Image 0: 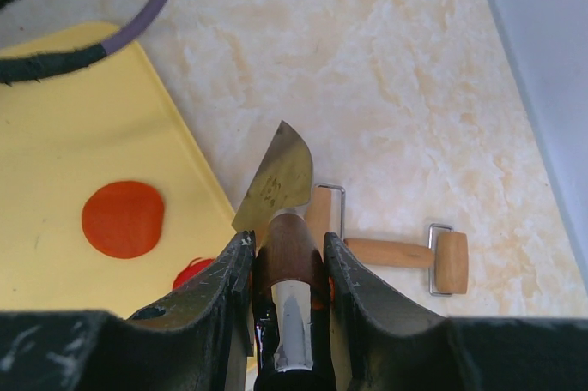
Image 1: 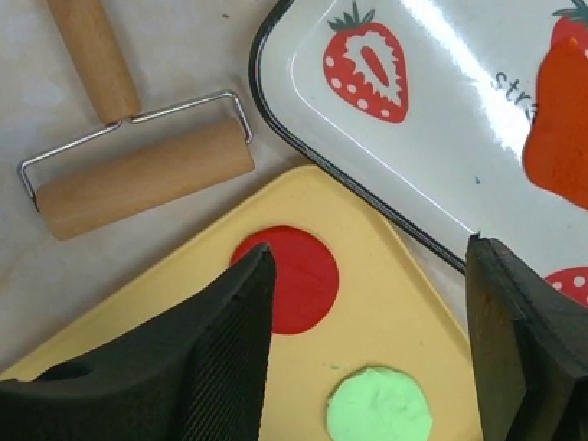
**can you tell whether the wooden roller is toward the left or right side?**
left

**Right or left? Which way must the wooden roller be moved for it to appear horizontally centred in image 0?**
left

